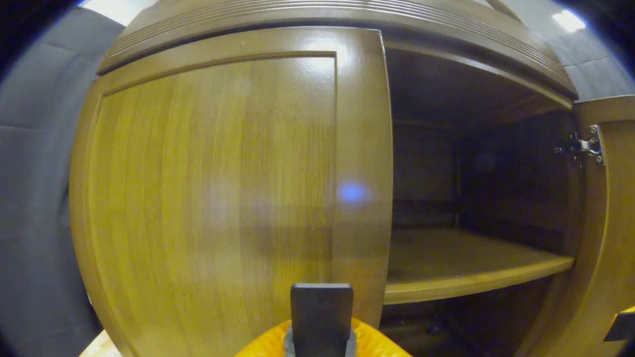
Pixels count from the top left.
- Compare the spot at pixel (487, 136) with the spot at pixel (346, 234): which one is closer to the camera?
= spot at pixel (346, 234)
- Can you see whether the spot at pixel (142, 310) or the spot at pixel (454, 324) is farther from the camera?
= spot at pixel (454, 324)
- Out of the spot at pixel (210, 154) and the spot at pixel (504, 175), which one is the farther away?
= spot at pixel (504, 175)
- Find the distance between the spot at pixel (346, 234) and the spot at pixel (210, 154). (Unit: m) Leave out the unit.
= 0.105
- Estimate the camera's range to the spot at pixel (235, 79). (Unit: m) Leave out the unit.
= 0.148
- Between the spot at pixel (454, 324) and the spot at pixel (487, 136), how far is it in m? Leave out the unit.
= 0.520
